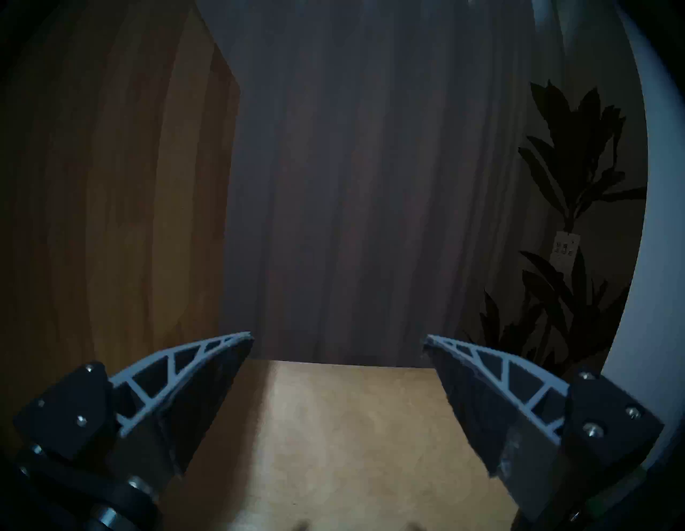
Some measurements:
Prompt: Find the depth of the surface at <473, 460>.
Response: 0.254m

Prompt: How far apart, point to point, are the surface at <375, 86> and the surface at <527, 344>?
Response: 1.032m

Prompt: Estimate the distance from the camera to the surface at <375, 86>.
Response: 0.855m

